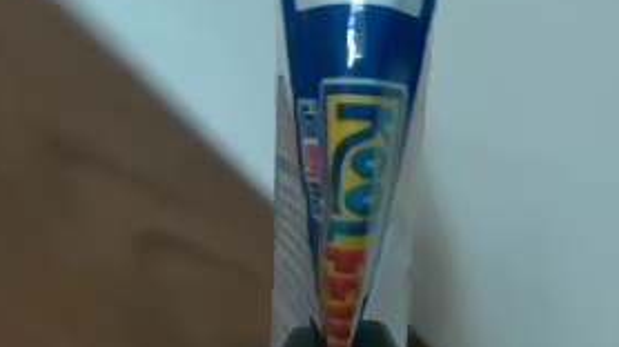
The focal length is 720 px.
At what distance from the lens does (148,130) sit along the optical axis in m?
0.546

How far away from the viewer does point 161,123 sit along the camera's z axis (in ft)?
1.822

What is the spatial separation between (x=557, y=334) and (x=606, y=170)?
5.22 inches

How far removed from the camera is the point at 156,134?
548 mm

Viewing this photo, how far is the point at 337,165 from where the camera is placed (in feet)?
0.294

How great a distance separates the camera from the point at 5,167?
48.0cm

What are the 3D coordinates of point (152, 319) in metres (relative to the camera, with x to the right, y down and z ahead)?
(-0.097, 0.090, 0.463)

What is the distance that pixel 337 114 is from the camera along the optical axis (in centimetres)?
8.9

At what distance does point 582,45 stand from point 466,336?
23.8 cm

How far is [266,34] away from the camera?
0.472 metres

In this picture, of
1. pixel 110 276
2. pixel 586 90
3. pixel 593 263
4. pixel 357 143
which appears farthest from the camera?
pixel 110 276

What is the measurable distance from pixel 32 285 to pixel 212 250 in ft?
0.393

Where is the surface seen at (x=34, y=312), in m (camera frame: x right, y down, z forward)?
(-0.160, 0.080, 0.434)

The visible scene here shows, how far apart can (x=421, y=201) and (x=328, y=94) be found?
0.390 metres

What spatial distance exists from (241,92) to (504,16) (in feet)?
0.671

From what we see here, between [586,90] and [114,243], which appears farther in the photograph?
[114,243]

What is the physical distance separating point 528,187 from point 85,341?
277mm

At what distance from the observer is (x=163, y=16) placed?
1.701 feet

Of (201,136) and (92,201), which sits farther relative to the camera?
(201,136)

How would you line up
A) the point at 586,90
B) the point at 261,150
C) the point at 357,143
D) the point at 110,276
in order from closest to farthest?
the point at 357,143 → the point at 586,90 → the point at 110,276 → the point at 261,150

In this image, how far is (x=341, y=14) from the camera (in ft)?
0.289

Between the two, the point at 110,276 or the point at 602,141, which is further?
the point at 110,276

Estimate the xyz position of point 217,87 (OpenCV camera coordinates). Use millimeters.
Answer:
(-66, -63, 523)
